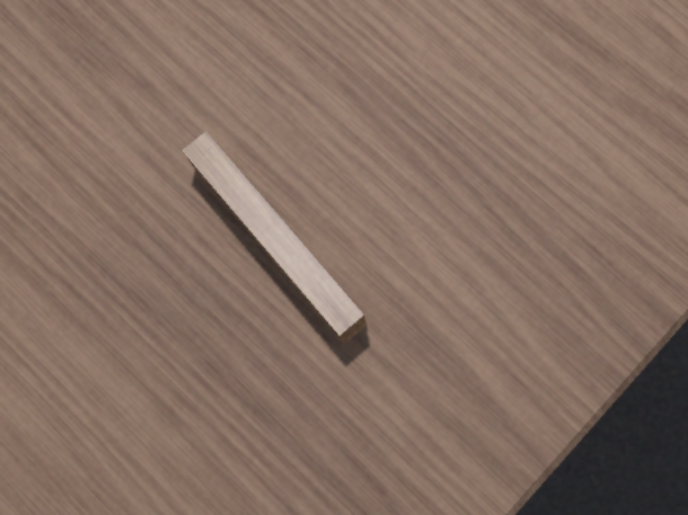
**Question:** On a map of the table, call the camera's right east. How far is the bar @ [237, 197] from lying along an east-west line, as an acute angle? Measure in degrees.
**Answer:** 50

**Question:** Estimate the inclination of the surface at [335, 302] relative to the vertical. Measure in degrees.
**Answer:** 90

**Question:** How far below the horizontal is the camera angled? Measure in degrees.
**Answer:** 78

